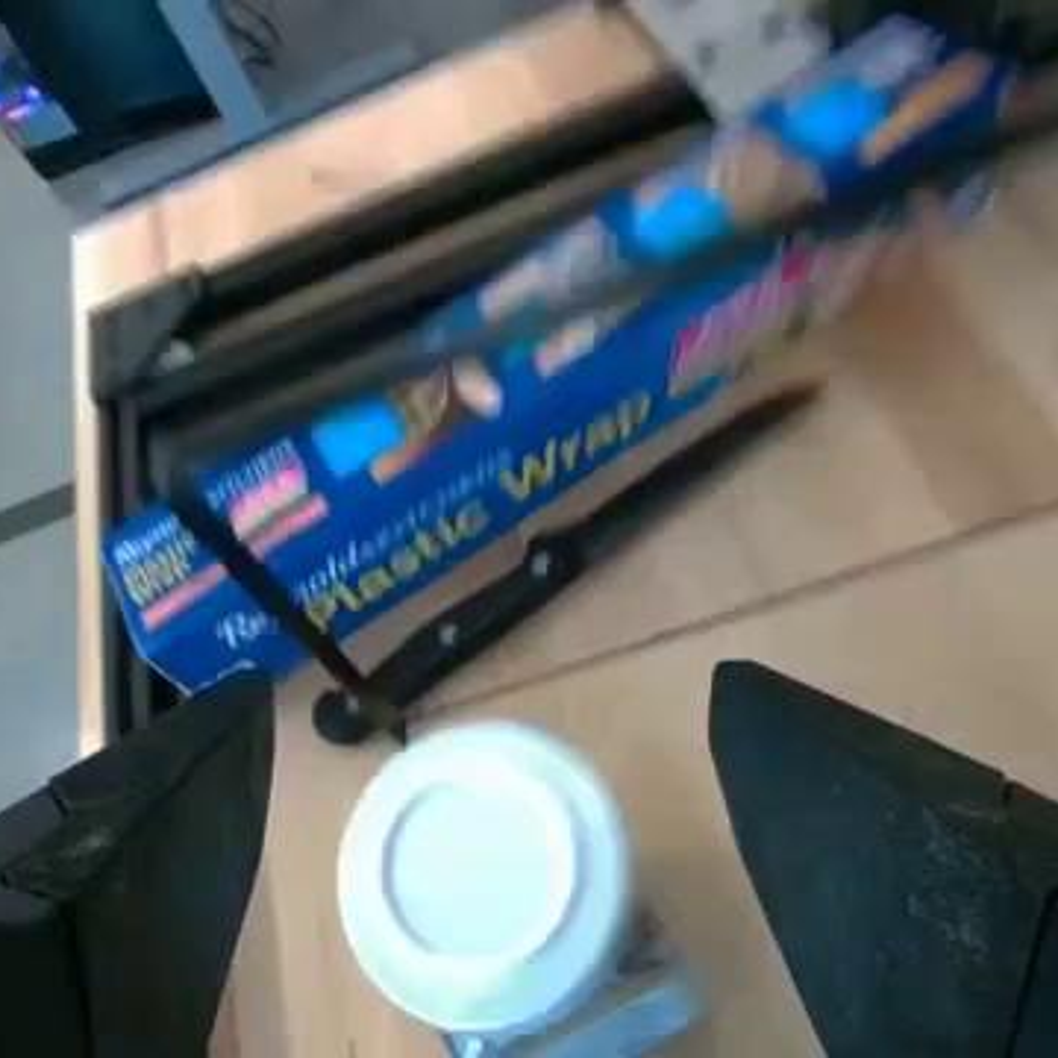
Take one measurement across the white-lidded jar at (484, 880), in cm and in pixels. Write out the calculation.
Physical size: about 4.3 cm
Edge pixels: (339, 880), (627, 880)
Apparent size = 627 - 339 = 288 px
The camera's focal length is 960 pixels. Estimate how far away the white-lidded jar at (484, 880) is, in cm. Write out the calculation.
Depth = focal length * physical size / apparent size = 960 * 4.3 / 288 = 14.3 cm
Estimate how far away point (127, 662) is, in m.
0.359
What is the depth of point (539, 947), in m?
0.132
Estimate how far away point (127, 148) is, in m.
2.133
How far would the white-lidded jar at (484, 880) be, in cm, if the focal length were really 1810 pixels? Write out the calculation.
Depth = focal length * physical size / apparent size = 1810 * 4.3 / 288 = 27.0 cm
